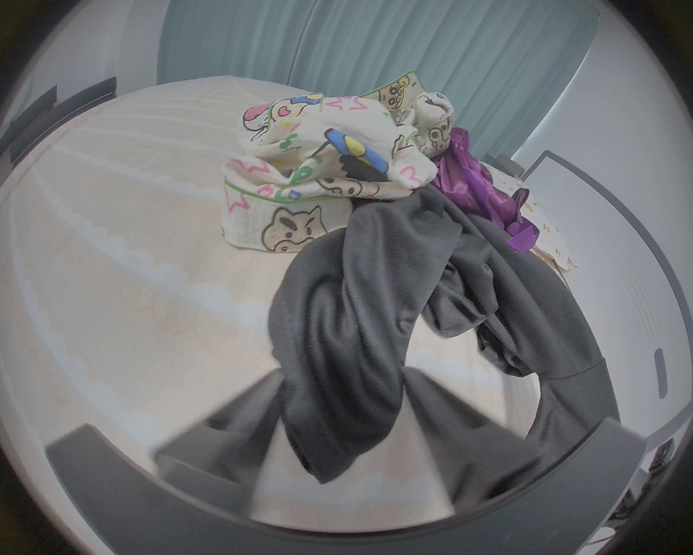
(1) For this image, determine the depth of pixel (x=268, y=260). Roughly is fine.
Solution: 0.11m.
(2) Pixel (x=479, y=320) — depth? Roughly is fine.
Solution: 0.12m.
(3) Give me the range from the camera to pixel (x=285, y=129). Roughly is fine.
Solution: 0.08m.
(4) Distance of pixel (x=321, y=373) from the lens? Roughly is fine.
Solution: 0.08m.
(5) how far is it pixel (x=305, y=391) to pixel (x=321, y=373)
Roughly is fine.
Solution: 0.01m.
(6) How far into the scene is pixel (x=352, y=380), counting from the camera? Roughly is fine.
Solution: 0.08m.
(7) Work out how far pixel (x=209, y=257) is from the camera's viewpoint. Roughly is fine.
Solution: 0.10m.
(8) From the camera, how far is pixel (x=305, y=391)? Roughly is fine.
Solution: 0.08m.
